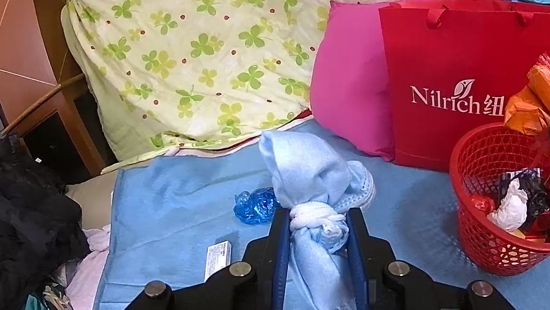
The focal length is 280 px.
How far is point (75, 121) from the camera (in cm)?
76.1
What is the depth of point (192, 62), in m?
0.974
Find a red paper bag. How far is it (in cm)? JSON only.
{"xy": [474, 69], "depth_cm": 36.1}
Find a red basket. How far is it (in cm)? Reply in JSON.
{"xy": [488, 242], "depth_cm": 28.1}
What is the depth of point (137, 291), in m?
0.425
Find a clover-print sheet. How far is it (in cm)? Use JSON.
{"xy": [233, 1], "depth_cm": 95.2}
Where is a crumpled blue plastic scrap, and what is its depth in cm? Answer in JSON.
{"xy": [254, 206], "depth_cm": 50.7}
